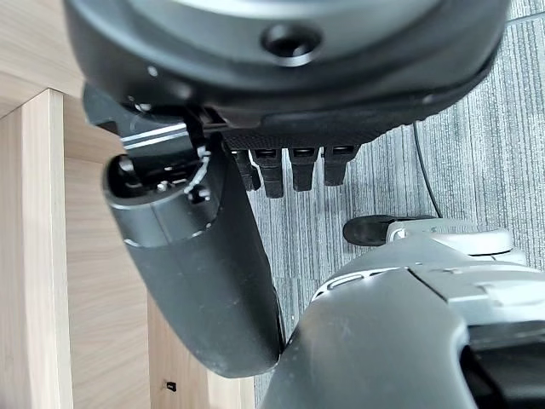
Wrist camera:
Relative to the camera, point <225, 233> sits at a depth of 6.6 centimetres.
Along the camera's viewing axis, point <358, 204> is 60.3 centimetres out.
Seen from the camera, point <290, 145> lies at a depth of 7.9 centimetres.
